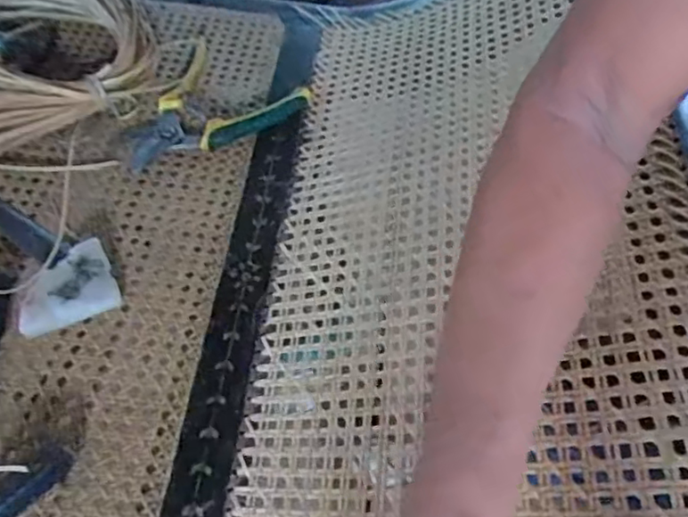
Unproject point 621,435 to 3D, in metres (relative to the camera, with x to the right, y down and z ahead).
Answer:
(0.147, 0.094, 0.325)

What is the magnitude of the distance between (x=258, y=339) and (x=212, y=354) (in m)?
0.04

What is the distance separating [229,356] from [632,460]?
27.5cm

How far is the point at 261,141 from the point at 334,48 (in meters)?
0.15

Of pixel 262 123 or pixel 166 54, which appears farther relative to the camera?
pixel 166 54

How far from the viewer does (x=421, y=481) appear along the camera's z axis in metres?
0.28

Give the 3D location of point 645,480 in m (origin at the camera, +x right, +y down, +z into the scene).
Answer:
(0.151, 0.112, 0.309)

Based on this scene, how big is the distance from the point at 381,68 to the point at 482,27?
0.331 feet

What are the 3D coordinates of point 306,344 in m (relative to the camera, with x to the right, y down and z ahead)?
(-0.028, 0.062, 0.447)

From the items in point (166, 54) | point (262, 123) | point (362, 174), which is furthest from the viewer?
point (166, 54)

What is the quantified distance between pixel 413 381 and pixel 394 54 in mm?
351

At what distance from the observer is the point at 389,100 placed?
56.9 cm

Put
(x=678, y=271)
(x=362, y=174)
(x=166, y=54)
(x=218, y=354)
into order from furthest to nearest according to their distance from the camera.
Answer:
(x=166, y=54) → (x=362, y=174) → (x=218, y=354) → (x=678, y=271)

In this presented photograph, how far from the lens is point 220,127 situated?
1.836 ft

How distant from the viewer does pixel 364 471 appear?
0.38 metres

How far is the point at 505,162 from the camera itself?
32.9cm

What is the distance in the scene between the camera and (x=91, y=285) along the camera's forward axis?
46.2cm

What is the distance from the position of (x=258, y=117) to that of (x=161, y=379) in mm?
260

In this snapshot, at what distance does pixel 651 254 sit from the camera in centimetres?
37.3

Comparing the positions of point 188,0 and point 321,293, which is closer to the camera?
point 321,293

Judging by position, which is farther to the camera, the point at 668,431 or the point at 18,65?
the point at 18,65

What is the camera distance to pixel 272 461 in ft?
1.33

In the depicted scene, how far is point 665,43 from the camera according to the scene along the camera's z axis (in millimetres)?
260
